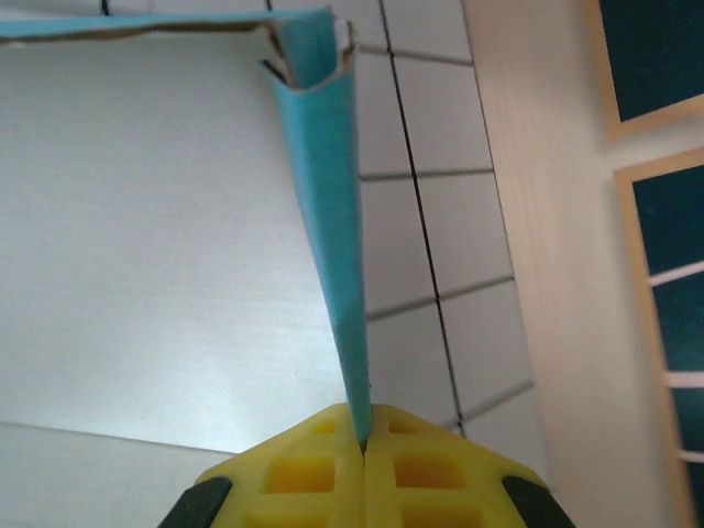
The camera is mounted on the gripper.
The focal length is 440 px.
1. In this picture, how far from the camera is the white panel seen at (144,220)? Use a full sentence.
The camera depth at the white panel seen at (144,220) is 182 mm.
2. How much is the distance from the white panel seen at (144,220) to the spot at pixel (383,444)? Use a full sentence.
The distance from the white panel seen at (144,220) to the spot at pixel (383,444) is 152 mm.
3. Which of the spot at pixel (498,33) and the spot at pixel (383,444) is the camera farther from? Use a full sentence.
Comparing the spot at pixel (383,444) and the spot at pixel (498,33), the more distant object is the spot at pixel (498,33).
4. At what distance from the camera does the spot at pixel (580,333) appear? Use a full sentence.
The distance between the lens and the spot at pixel (580,333) is 355 mm.
